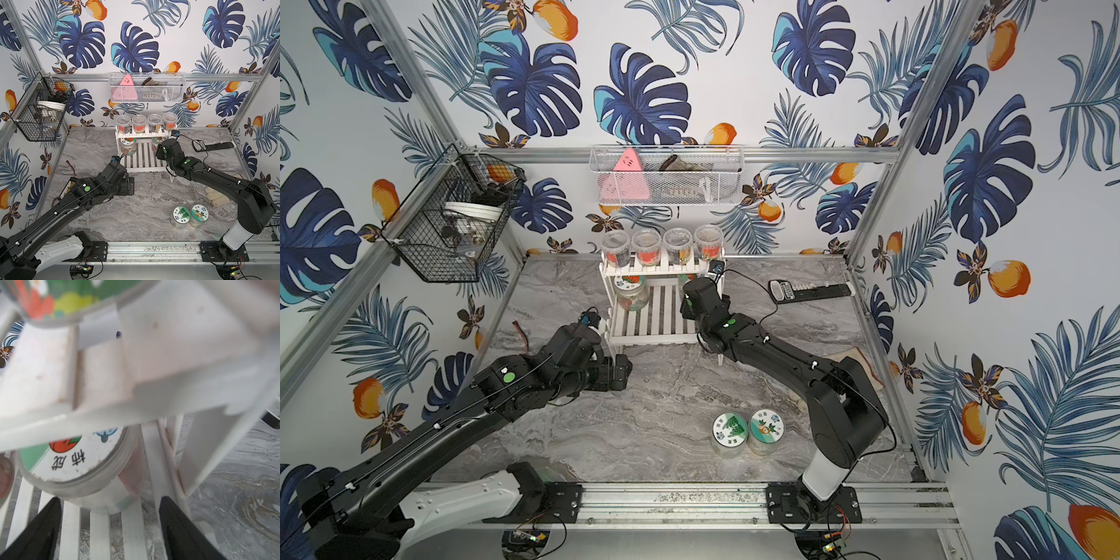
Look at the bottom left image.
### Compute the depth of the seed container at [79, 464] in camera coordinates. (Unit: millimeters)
70 mm or so.

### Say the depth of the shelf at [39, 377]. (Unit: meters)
I'd estimate 0.036 m.

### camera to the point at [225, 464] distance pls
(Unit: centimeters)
The point at [225, 464] sits about 29.7 cm away.

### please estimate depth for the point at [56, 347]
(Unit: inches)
Maybe 1.6 in.

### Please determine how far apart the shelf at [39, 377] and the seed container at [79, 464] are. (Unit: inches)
I'd say 1.8 in.

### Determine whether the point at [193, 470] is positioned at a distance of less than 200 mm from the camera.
Yep

